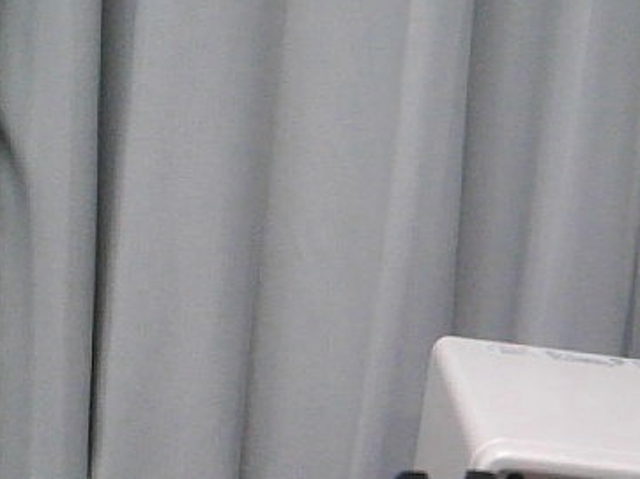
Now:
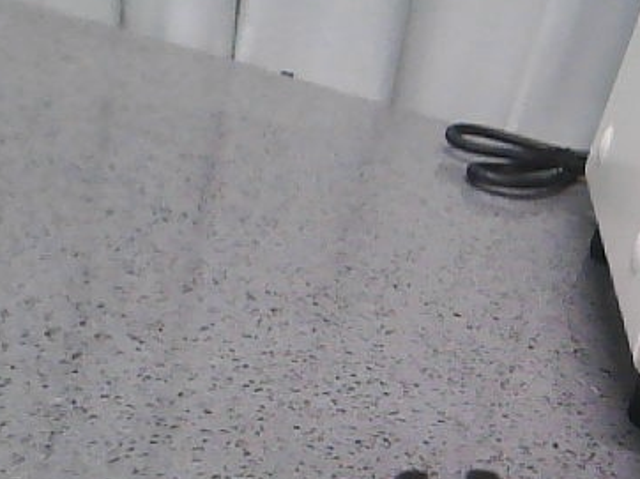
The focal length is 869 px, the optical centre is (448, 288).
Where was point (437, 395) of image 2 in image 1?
out of view
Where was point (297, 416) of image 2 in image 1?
out of view
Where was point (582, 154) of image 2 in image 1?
out of view
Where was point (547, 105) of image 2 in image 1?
out of view
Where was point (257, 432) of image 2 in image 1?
out of view
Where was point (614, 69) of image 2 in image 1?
out of view
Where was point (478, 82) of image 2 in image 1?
out of view
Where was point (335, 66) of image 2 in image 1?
out of view
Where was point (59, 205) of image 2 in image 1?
out of view
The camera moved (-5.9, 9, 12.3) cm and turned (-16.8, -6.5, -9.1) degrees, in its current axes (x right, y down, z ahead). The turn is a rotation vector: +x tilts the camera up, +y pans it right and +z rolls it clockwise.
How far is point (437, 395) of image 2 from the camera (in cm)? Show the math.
Match in image 1: out of view, so can't triangulate
Depth ≈ 28.7 cm
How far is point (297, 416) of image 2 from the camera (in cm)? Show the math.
Match in image 1: out of view, so can't triangulate
Depth ≈ 25.8 cm
